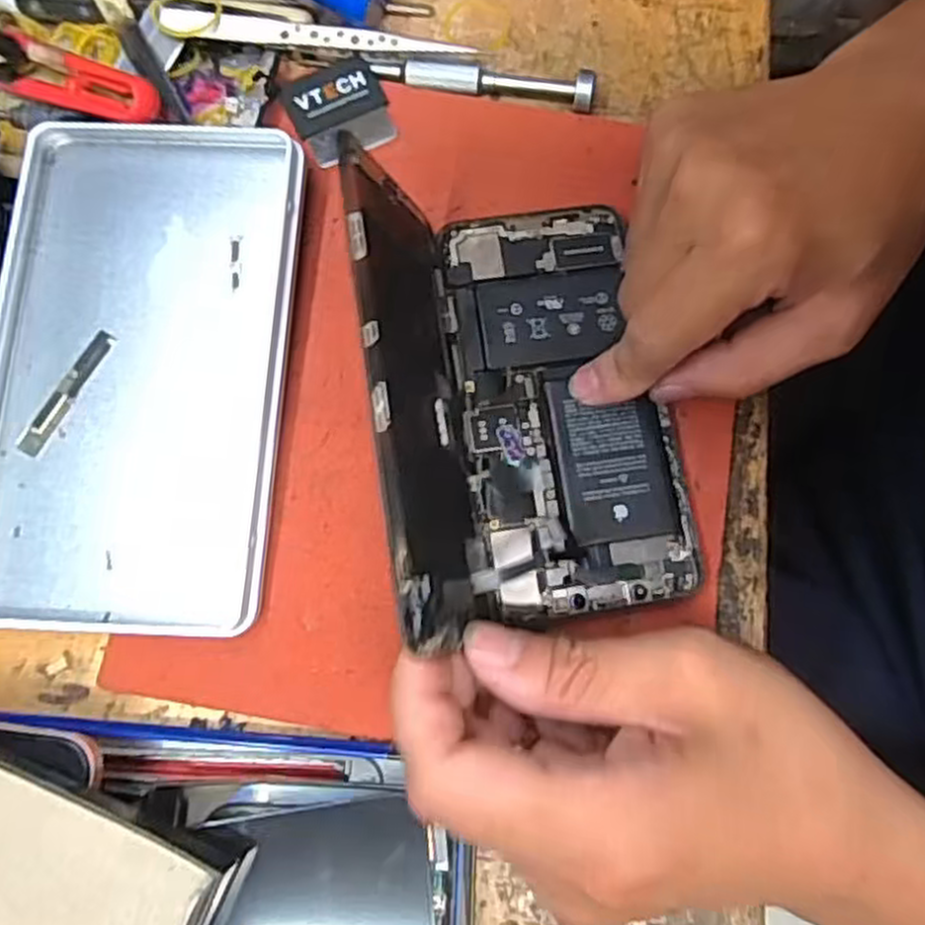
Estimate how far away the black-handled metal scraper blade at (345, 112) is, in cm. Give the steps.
Edges: (294, 130), (384, 91)
Real size across the view ≈ 4.1 cm
Apparent size = √((384 - 294)² + (130 - 91)²) = 98 px
Focal length ≈ 770 px
Distance = focal length × real size / apparent size = 770 × 4.1 / 98 = 32.2 cm
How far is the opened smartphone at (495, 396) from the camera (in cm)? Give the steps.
Edges: (348, 137), (420, 654)
Real size across the view ≈ 17.0 cm
Apparent size = √((420 - 348)² + (654 - 137)²) = 522 px
Distance = focal length × real size / apparent size = 770 × 17.0 / 522 = 25.1 cm
